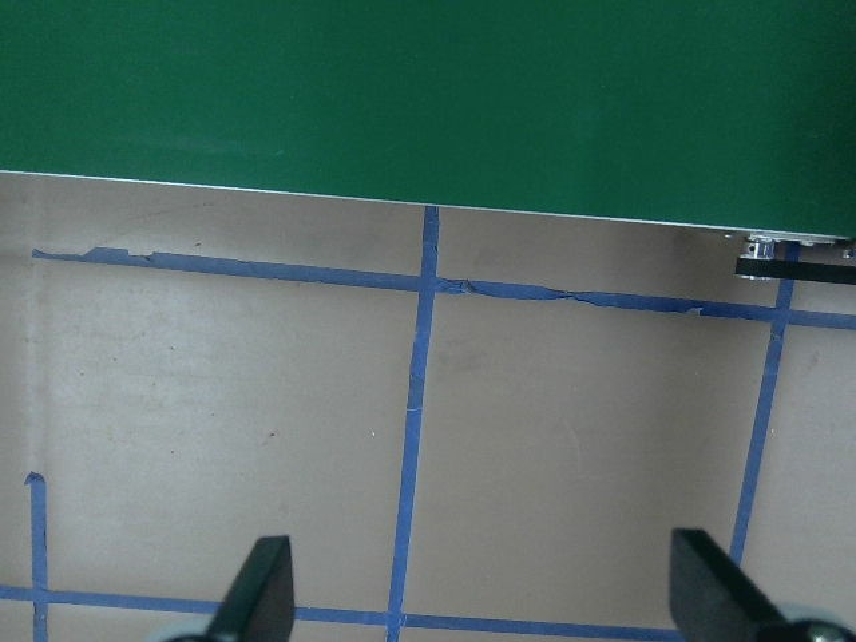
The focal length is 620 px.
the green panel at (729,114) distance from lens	33 cm
